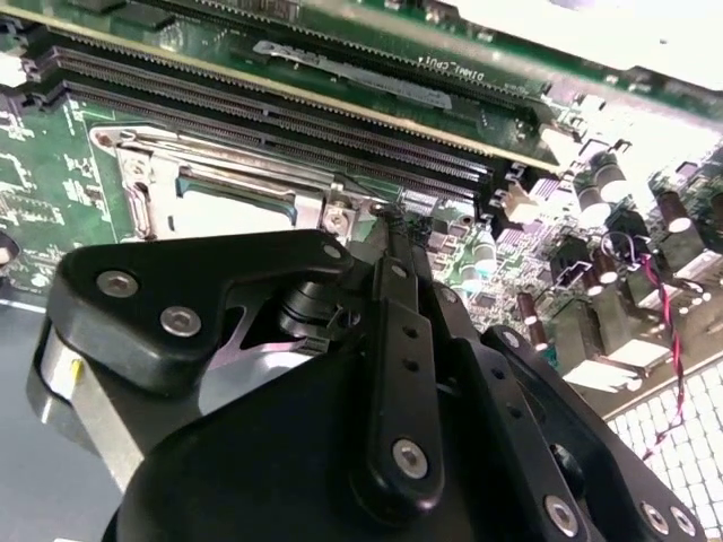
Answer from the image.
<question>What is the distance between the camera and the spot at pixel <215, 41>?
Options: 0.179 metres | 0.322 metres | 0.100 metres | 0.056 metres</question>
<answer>0.100 metres</answer>
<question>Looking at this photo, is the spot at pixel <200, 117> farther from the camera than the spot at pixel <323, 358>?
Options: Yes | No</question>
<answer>Yes</answer>
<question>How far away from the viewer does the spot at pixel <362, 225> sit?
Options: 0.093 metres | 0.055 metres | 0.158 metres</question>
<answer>0.158 metres</answer>
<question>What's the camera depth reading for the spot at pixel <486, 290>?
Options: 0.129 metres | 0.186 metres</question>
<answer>0.186 metres</answer>
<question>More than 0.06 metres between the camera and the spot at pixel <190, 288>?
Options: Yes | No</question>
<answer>Yes</answer>
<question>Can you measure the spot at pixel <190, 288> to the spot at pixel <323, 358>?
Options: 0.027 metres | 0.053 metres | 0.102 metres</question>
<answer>0.027 metres</answer>
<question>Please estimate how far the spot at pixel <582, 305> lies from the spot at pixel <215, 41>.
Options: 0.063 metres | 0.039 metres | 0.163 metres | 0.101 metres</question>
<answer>0.163 metres</answer>
